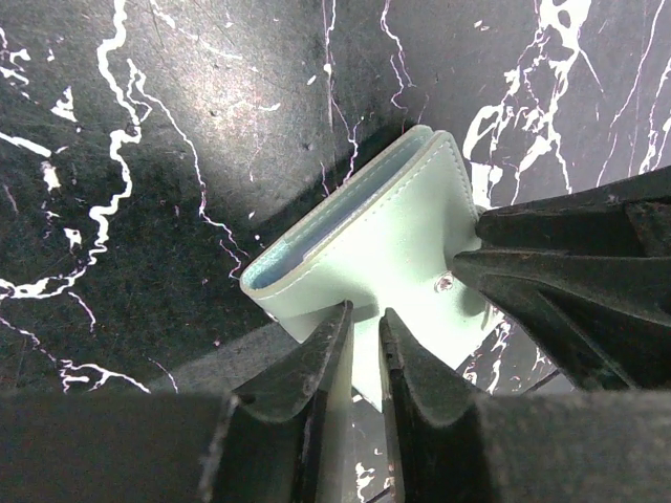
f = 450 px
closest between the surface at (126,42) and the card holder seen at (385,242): surface at (126,42)
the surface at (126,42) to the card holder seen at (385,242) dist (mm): 81
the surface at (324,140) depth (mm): 130
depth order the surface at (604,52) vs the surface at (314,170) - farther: surface at (604,52)
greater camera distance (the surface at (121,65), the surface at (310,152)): surface at (310,152)
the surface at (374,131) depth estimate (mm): 138
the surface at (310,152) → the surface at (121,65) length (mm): 51
